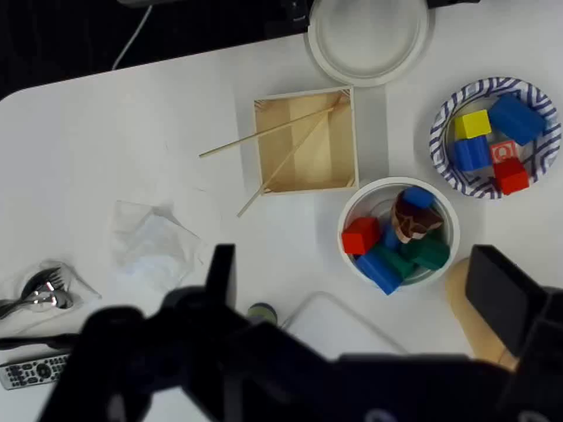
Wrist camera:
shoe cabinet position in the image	not found
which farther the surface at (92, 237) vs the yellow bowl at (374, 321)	no yellow bowl in this image
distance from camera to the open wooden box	61.5cm
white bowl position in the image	(389, 181)
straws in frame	yes
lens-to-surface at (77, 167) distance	69.4cm
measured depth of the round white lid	57.0cm
